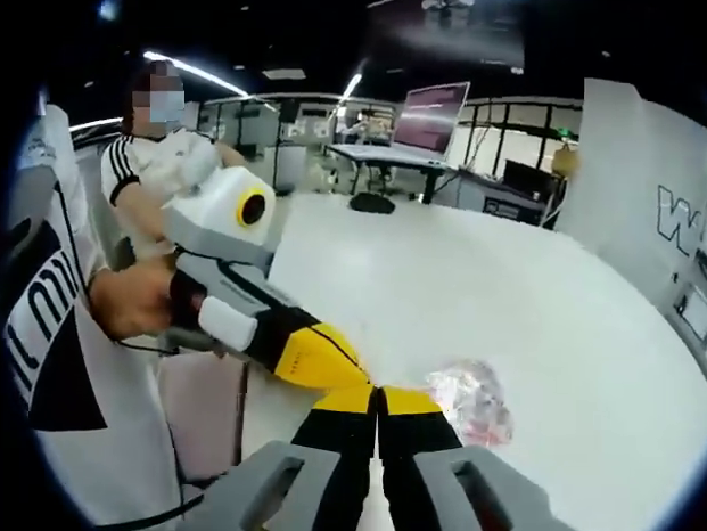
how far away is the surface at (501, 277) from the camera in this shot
328 millimeters.
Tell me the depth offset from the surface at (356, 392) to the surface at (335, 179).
4103 millimeters.
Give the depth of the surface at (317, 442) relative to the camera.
60 millimeters.
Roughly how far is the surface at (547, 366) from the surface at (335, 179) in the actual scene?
4400 millimeters.
